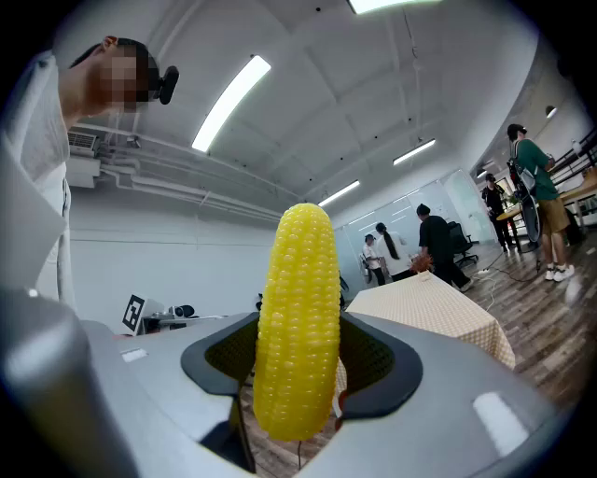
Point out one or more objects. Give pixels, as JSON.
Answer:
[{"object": "corn cob", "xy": [298, 318]}]

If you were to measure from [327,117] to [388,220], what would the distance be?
10.269ft

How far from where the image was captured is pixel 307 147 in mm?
2839

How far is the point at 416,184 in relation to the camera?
10.452 ft

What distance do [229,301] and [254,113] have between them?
3.221m

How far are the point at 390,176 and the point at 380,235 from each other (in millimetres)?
1859

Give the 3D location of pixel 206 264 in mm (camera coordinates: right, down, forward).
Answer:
(-1528, 399, 2081)

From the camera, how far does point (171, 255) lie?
1660 mm

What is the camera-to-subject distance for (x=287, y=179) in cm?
371.2

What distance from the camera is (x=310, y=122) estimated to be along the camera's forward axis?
2283 mm

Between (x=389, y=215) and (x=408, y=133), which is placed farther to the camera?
(x=389, y=215)

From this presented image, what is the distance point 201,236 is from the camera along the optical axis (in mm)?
2155

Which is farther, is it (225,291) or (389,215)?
(389,215)

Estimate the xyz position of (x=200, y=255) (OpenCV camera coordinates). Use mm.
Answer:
(-1629, 243, 2047)

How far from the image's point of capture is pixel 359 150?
3174 millimetres

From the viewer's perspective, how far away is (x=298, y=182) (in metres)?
3.951

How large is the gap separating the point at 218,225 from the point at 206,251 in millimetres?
608

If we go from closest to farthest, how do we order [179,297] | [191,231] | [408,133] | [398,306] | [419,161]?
[398,306], [179,297], [191,231], [408,133], [419,161]
